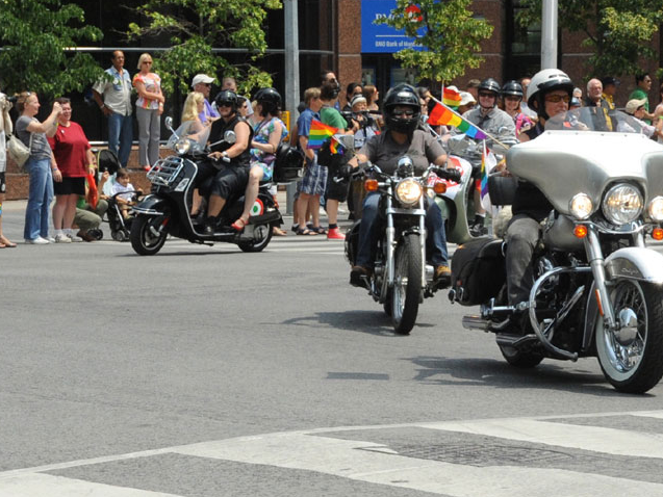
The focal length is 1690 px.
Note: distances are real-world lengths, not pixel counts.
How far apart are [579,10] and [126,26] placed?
40.9 feet

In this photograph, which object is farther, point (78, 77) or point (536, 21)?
point (536, 21)

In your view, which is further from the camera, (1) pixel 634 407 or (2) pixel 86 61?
(2) pixel 86 61

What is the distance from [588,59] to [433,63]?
1211cm

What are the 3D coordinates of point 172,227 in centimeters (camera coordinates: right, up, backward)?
(-175, 23, -1848)

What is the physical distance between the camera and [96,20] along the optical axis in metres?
37.7

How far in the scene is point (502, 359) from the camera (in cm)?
1047

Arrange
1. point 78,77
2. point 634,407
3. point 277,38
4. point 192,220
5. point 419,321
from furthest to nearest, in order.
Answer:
point 277,38
point 78,77
point 192,220
point 419,321
point 634,407

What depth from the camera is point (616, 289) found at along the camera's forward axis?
9023 millimetres

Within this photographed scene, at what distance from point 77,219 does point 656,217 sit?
1279cm

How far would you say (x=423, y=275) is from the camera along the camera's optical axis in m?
11.4

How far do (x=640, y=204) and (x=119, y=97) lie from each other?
21027mm

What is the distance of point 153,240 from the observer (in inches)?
731

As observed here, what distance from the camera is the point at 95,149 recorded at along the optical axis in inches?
1321

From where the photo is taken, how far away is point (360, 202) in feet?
41.7

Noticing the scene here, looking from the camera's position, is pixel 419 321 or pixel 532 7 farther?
pixel 532 7

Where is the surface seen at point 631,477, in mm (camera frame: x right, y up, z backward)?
(1164, -891, -6577)

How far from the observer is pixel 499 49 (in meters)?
47.5

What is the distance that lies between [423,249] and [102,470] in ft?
16.2

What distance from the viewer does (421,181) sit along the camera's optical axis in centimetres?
1172

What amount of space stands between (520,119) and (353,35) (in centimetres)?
2859

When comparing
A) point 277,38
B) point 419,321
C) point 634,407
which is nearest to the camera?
point 634,407

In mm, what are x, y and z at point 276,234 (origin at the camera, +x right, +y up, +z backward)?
(-718, 183, -21933)
